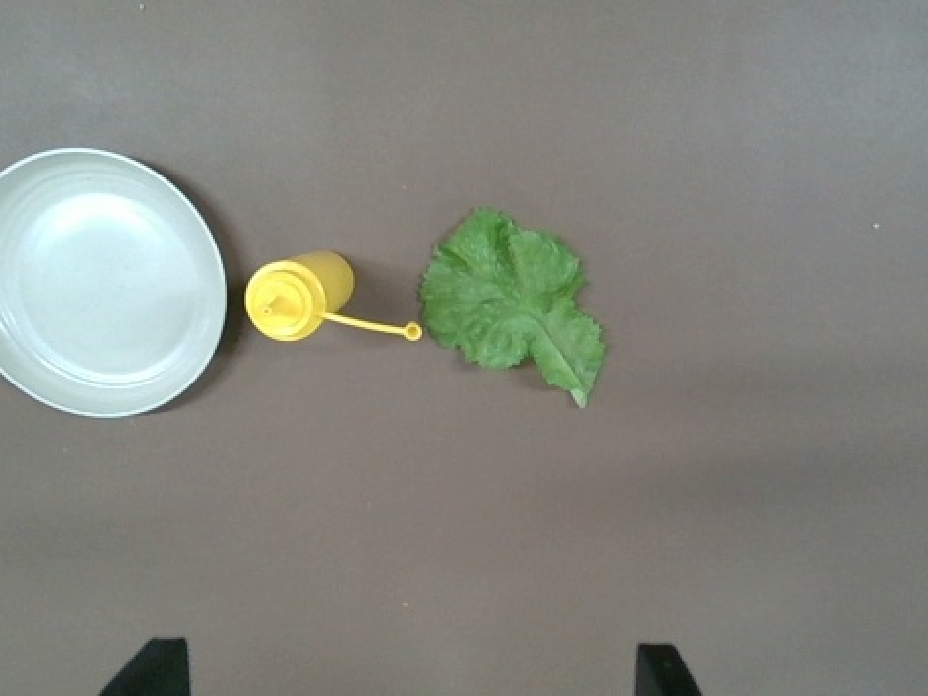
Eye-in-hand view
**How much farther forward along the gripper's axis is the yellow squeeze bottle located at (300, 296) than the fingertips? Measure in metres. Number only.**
0.286

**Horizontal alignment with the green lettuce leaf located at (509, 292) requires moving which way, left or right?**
right

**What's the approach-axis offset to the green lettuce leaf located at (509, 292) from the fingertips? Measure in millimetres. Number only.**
427

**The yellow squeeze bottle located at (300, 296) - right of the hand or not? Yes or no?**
no

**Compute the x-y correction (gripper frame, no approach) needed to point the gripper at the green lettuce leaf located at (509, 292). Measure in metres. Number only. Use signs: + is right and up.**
(0.045, 0.080)

